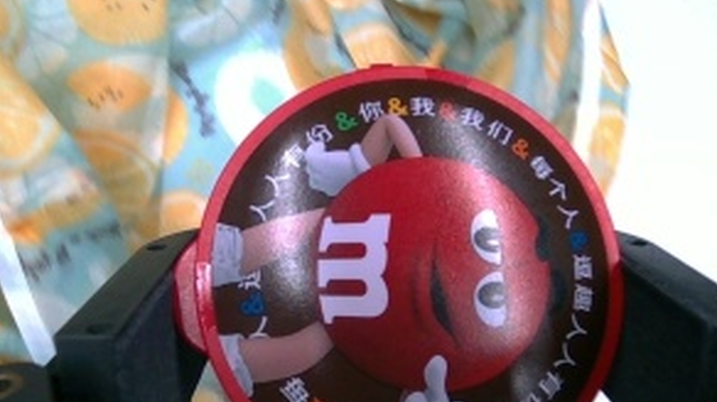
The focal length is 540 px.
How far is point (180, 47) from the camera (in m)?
0.217
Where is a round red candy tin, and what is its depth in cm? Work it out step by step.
Pixel: (411, 285)
Endpoints: (197, 284), (620, 284)
Size in pixels = 620 − 197 = 423 px
Actual size ≈ 6.4 cm
Depth = focal length × actual size ÷ size in pixels = 540 × 6.4 ÷ 423 = 8.2 cm
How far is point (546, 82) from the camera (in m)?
0.198
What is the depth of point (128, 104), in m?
0.205
